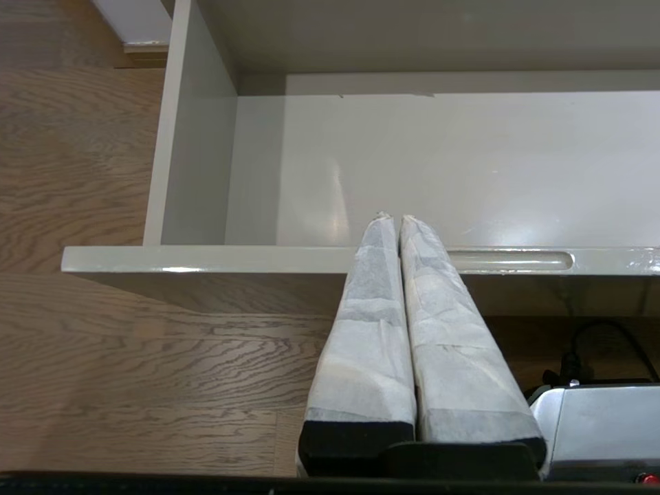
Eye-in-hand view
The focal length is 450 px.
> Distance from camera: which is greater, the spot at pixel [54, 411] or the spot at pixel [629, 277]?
The spot at pixel [54, 411]
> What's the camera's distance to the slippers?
I can't tell, because I don't see any slippers.
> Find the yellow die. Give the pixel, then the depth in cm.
I can't answer that: there isn't a yellow die in the photo.
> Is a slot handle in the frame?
Yes
